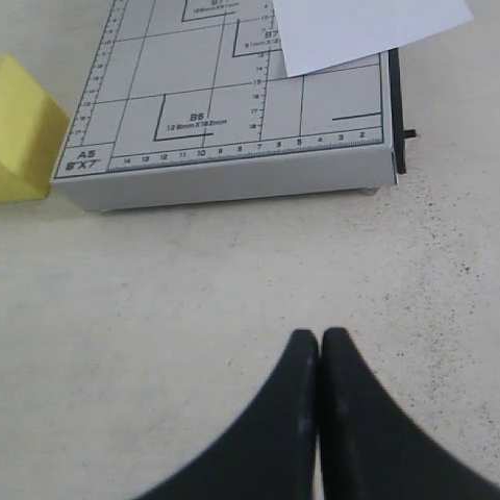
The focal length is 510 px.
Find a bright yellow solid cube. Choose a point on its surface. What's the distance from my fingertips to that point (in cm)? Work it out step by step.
Where the fingertips would meet: at (319, 365), depth ≈ 12.0 cm
Bright yellow solid cube: at (28, 124), depth ≈ 30.4 cm
Forward = object depth − fingertip depth = 30.4 − 12.0 = 18.4 cm
Right of the fingertips ≈ -17.1 cm
Down from the fingertips ≈ -9.3 cm
Total distance = √(forward² + right² + down²) = √(18.4² + (-17.1)² + (-9.3)²) = 26.8 cm
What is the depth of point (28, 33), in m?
0.41
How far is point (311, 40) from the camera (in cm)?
28.0
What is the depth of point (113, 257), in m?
0.28
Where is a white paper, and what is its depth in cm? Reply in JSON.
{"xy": [325, 33], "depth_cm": 28.0}
